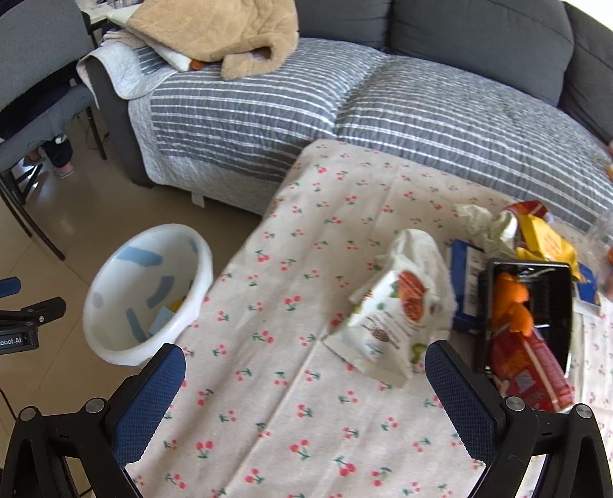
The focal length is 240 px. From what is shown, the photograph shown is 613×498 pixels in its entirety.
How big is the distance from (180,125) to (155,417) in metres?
0.604

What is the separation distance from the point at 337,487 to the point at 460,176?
410mm

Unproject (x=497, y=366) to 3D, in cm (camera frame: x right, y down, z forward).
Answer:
(14.0, 7.9, 16.3)

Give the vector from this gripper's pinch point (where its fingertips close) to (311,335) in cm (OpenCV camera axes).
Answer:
(0.2, 2.8, 10.2)

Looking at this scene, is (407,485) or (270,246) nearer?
(407,485)

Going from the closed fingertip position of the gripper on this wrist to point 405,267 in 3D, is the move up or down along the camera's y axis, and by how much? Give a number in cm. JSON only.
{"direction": "up", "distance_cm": 2.9}

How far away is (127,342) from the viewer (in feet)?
1.037

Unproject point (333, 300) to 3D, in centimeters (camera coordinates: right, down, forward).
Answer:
(2.3, 3.8, 25.0)

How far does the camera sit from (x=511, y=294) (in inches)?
7.12

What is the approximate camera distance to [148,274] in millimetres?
361

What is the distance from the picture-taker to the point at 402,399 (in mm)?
196

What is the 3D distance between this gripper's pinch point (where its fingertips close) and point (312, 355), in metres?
0.101

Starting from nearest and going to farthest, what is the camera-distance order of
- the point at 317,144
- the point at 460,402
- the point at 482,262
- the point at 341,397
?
the point at 460,402 < the point at 341,397 < the point at 482,262 < the point at 317,144

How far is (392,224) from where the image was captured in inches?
11.89

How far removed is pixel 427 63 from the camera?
577 millimetres

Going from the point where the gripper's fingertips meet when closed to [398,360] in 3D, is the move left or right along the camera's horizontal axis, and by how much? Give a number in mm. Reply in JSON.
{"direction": "right", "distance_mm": 74}

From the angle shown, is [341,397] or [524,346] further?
[341,397]

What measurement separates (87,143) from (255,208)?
1.373 metres

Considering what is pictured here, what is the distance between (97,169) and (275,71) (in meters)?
1.014

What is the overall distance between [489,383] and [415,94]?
495 mm

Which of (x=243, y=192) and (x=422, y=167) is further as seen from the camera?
(x=243, y=192)

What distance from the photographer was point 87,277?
63.6 cm

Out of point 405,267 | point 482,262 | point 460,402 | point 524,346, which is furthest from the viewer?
point 482,262

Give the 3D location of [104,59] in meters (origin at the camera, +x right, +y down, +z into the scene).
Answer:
(-0.503, -0.491, 0.429)

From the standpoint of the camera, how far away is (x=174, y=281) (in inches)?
15.58

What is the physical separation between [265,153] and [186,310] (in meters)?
0.341

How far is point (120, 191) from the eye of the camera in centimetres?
85.5
